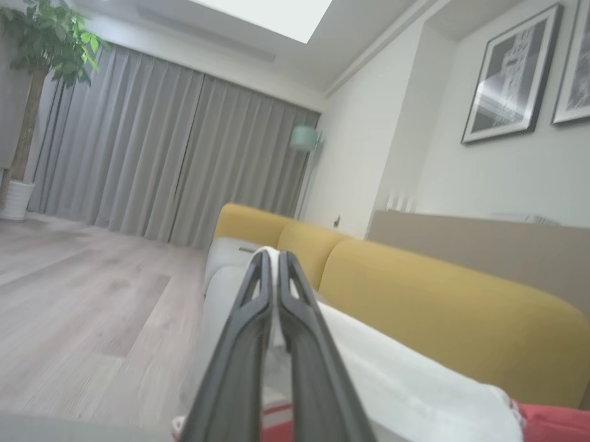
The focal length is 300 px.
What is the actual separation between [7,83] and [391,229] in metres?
3.413

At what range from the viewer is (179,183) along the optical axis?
3568 mm

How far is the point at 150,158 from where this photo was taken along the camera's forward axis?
11.359 ft

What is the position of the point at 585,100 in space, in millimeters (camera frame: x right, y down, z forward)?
(1137, -471, 1215)

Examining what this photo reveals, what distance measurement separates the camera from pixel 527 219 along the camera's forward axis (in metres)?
1.105

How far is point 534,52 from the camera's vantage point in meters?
1.502

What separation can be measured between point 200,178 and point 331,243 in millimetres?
2374

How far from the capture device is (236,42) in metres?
3.328

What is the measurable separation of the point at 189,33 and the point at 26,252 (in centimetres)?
282.2

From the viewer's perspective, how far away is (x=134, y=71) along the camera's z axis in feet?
11.087

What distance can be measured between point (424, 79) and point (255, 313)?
242.5cm

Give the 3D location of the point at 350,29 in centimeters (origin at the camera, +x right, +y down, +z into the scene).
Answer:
(48.5, -168.7, 272.0)

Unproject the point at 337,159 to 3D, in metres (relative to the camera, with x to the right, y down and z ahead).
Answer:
(0.402, -0.582, 2.934)

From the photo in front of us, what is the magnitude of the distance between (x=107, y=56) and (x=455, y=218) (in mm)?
3923

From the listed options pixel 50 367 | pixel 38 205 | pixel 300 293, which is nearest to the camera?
pixel 300 293

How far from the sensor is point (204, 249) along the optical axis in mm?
3704

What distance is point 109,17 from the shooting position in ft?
10.568

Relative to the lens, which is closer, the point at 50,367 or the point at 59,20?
the point at 50,367

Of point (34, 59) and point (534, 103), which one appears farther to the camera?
point (34, 59)

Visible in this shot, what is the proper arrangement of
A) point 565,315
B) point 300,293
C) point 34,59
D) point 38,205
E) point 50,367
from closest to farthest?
1. point 300,293
2. point 565,315
3. point 50,367
4. point 34,59
5. point 38,205

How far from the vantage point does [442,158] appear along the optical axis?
1.970m

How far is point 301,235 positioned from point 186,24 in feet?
8.751

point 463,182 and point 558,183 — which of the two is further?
point 463,182
